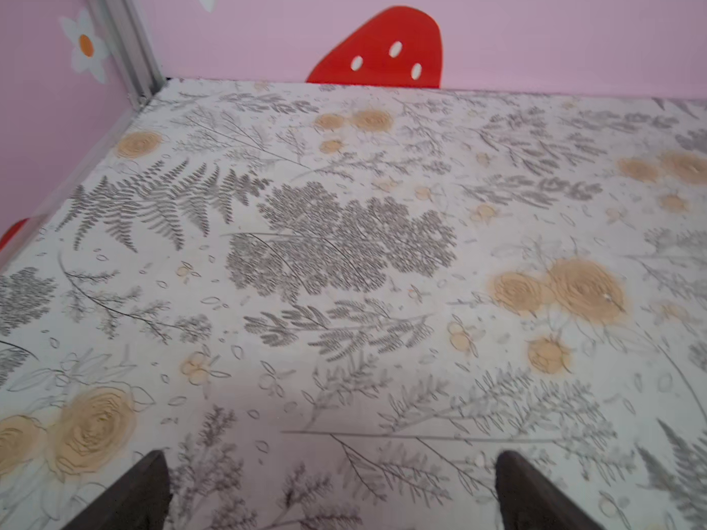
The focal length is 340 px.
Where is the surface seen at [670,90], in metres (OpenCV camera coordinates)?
(0.329, -0.170, 0.375)

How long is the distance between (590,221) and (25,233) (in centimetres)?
39.2

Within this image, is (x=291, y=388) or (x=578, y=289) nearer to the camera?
(x=291, y=388)

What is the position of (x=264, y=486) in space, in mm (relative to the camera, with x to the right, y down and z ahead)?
(-38, 88, 143)

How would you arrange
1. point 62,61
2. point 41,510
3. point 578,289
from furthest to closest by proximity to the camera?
point 62,61 > point 578,289 > point 41,510

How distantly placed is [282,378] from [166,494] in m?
0.084

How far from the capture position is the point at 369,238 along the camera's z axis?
0.226 m

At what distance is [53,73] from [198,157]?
0.183 metres

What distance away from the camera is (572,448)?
152 mm

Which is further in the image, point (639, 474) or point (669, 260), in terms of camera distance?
point (669, 260)

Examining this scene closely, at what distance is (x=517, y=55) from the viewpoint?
0.354 m

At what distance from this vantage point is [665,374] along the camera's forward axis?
17.3 cm

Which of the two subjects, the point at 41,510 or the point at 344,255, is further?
the point at 344,255

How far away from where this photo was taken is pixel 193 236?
8.99 inches

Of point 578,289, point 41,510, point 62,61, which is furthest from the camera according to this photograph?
point 62,61

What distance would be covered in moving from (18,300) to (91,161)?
13.5cm

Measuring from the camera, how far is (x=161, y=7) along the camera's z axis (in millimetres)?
320

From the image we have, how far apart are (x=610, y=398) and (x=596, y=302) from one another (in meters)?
0.052

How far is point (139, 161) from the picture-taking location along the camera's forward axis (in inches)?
11.06

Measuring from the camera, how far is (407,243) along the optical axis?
0.224 metres

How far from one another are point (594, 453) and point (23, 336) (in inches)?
11.61

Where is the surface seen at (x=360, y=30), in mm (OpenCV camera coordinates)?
(6, -214, 338)

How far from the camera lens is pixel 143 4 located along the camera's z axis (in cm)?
31.7
